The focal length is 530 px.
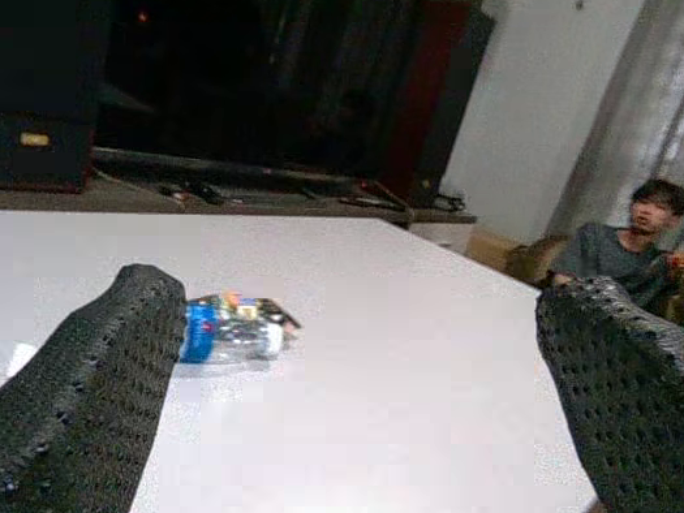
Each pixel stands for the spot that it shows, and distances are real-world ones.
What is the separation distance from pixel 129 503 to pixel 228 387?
0.366 m

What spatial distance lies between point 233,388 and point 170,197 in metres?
0.981

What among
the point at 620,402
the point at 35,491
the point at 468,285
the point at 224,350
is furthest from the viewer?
the point at 468,285

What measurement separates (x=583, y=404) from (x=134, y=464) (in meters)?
0.072

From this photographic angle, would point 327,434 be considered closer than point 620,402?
No

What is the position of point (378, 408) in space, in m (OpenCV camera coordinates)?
(0.031, 0.133, 0.464)

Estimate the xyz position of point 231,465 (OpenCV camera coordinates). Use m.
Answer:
(-0.074, 0.139, 0.347)

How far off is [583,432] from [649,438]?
0.017 meters

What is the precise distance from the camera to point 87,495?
2.45 inches

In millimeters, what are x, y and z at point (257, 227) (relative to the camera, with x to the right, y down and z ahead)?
(-147, -50, 903)

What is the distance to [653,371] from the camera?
72 mm

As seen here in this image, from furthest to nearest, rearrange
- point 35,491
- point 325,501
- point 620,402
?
1. point 325,501
2. point 620,402
3. point 35,491

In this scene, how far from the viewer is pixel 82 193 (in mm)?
1155

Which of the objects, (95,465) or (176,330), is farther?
(176,330)

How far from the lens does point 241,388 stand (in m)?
0.432

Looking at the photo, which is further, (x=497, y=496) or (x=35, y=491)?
(x=497, y=496)

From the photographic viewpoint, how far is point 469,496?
38.7 cm

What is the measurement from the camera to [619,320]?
0.262 feet

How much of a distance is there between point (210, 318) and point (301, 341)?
0.128m

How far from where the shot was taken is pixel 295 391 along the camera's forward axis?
0.450m

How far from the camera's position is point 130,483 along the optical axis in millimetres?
76

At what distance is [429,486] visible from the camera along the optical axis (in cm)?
38.5

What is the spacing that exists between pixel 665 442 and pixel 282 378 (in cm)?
41.4
